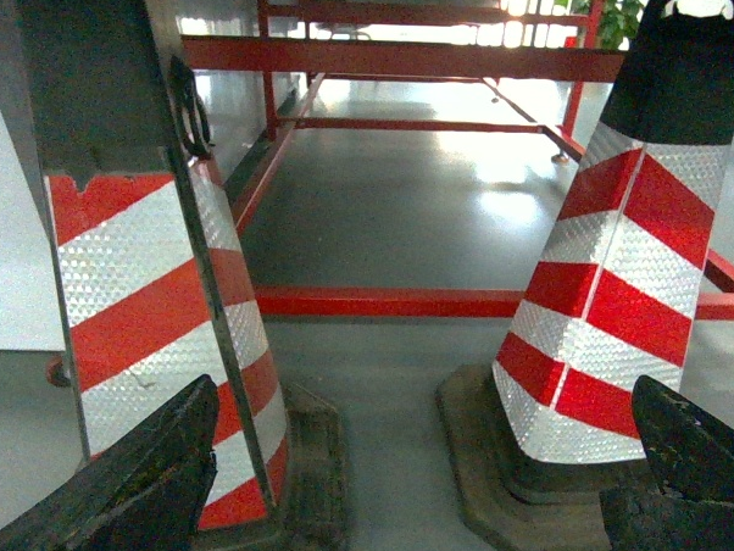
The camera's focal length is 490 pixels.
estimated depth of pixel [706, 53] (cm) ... 46.0
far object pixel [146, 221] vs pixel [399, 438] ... pixel [399, 438]
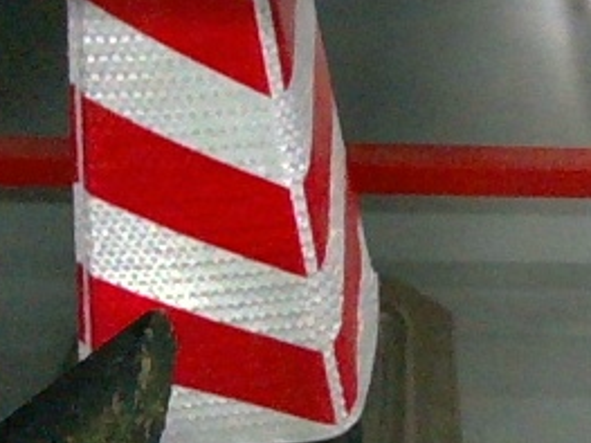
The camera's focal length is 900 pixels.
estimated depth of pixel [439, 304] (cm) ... 91.9
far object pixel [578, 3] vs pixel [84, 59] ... pixel [578, 3]
